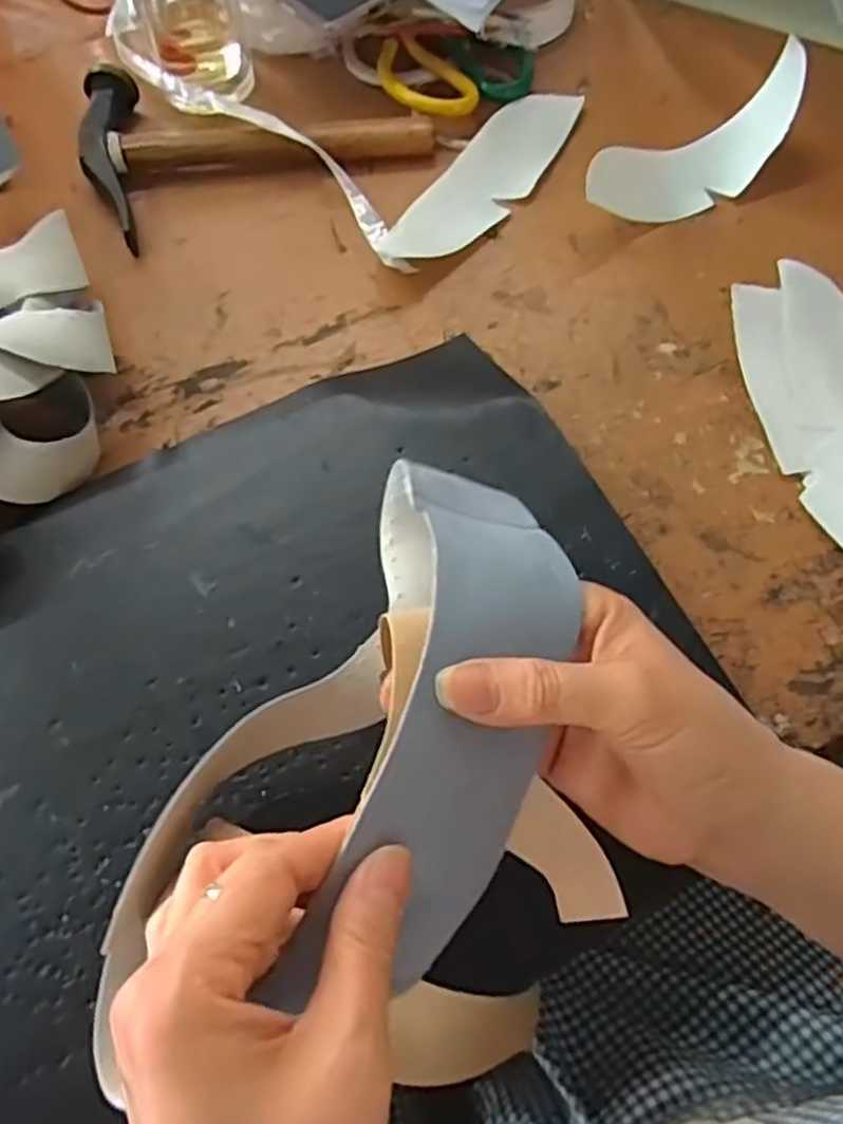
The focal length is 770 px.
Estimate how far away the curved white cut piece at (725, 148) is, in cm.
50.4
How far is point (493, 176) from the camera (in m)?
0.521
